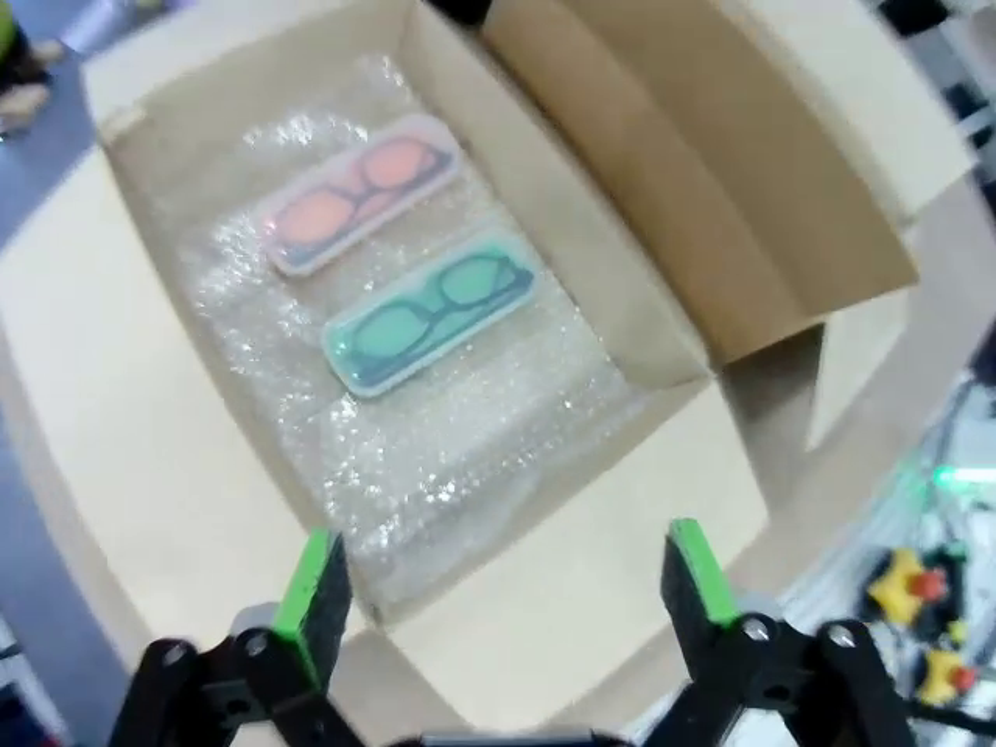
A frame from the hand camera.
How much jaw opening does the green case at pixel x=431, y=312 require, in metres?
0.064 metres
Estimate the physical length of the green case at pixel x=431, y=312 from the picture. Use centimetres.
15.9 centimetres
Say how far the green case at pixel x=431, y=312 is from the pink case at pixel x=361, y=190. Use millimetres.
119 millimetres
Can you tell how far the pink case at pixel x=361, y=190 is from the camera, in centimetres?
41.4 centimetres
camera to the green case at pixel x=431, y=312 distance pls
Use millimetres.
390 millimetres
